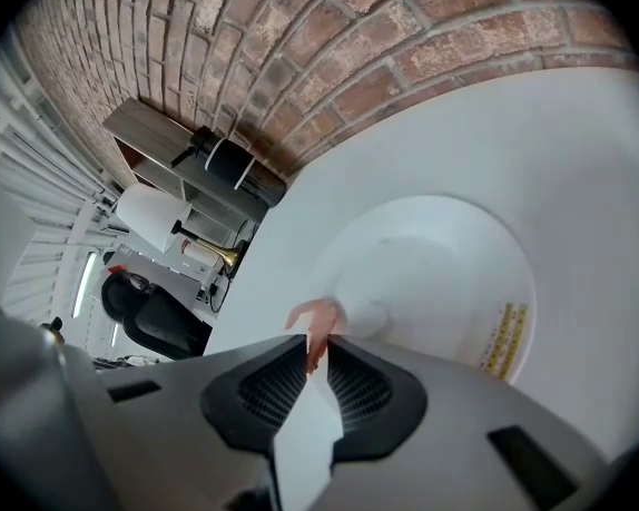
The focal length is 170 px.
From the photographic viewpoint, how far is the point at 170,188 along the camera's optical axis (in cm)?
49.1

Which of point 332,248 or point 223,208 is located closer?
point 332,248

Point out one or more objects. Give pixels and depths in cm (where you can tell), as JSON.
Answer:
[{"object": "white plate", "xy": [444, 266], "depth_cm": 8.3}, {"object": "pink shrimp", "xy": [316, 322]}]

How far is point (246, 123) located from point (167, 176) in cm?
45.4

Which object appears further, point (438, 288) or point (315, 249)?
point (315, 249)

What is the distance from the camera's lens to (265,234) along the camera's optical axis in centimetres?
35.6

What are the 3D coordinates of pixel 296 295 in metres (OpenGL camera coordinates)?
(-0.024, -0.043, -0.176)

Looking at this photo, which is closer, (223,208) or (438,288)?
(438,288)

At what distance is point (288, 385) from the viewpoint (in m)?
0.09

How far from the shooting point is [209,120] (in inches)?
12.29

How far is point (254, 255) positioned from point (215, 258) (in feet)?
2.41

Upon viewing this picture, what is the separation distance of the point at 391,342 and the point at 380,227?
0.08 m

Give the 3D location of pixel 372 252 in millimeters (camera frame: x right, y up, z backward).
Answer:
(40, 3, -125)

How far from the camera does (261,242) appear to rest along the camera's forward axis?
0.35 m

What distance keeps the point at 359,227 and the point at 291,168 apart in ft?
1.19

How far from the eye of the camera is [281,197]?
0.39 m

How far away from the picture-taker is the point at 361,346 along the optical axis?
0.09m

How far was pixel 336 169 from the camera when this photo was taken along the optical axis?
9.78 inches
